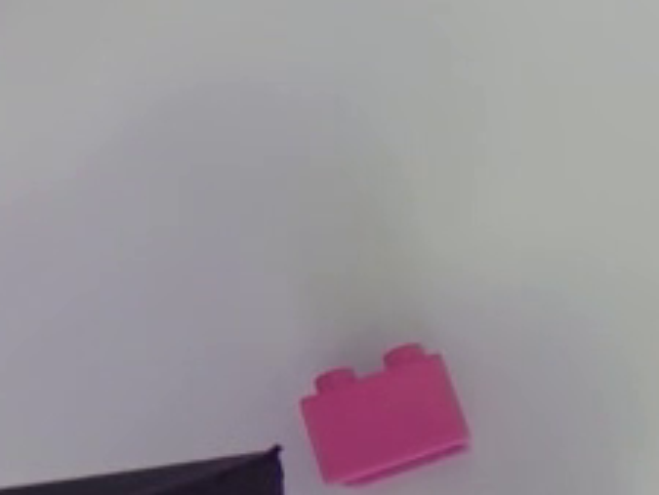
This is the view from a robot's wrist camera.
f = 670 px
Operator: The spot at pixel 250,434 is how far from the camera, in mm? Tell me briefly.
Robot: Relative to the camera, the spot at pixel 250,434 sits at a depth of 169 mm.
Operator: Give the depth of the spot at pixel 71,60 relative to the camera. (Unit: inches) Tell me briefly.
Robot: From the lens, the spot at pixel 71,60 is about 9.2 in away.
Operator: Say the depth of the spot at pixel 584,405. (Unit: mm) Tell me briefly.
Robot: Looking through the camera, the spot at pixel 584,405 is about 152 mm away.
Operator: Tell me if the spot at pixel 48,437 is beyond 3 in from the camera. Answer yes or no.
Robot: yes
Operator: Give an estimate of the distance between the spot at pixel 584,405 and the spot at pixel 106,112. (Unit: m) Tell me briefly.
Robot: The distance from the spot at pixel 584,405 to the spot at pixel 106,112 is 0.178 m.
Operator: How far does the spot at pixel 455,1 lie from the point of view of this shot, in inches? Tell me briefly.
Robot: Seen from the camera, the spot at pixel 455,1 lies at a depth of 8.1 in.
